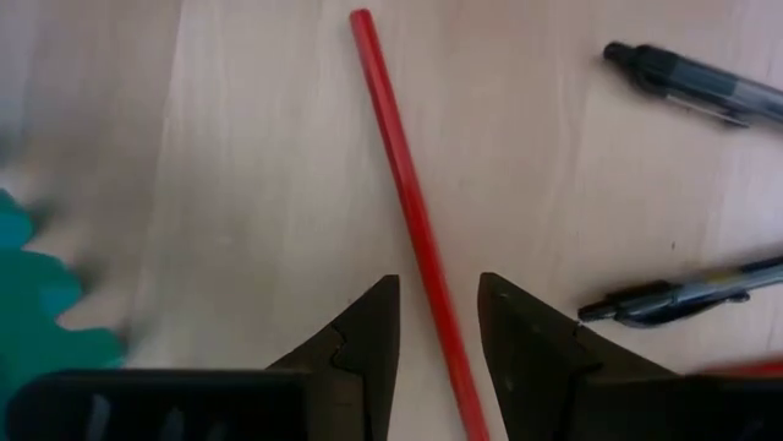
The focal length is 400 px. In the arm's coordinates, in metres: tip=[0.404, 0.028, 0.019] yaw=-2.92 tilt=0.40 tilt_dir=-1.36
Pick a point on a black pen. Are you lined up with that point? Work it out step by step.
Black pen: at (673, 77)
Spot straight below the gripper: (425, 286)
Error right in the image: about 0.080 m
Error up in the image: about 0.067 m
Image right, in the arm's axes = (cos(yaw), sin(yaw)) = (cos(-2.92), sin(-2.92)) = (-0.976, -0.220)
Image up, in the arm's axes = (-sin(yaw), cos(yaw)) = (0.220, -0.976)
Move = error right * image right + error up * image up = 0.080 * (-0.976, -0.220) + 0.067 * (0.220, -0.976) = (-0.063, -0.083) m
New position = tip + move = (0.404, 0.028) + (-0.063, -0.083) = (0.341, -0.055) m
Length of the move = sqrt((-0.063)^2 + (-0.083)^2) = 0.104 m
Lined up (within 0.02 m)? 0.104 >= 0.02, so no
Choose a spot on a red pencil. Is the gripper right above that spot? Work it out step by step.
Red pencil: at (384, 103)
Spot straight below the gripper: (425, 286)
Error right in the image: about -0.013 m
Error up in the image: about 0.059 m
Image right, in the arm's axes = (cos(yaw), sin(yaw)) = (cos(-2.92), sin(-2.92)) = (-0.976, -0.220)
Image up, in the arm's axes = (-sin(yaw), cos(yaw)) = (0.220, -0.976)
Move = error right * image right + error up * image up = -0.013 * (-0.976, -0.220) + 0.059 * (0.220, -0.976) = (0.026, -0.055) m
New position = tip + move = (0.404, 0.028) + (0.026, -0.055) = (0.430, -0.027) m
Length of the move = sqrt(0.026^2 + (-0.055)^2) = 0.061 m
Lined up (within 0.02 m)? 0.061 >= 0.02, so no
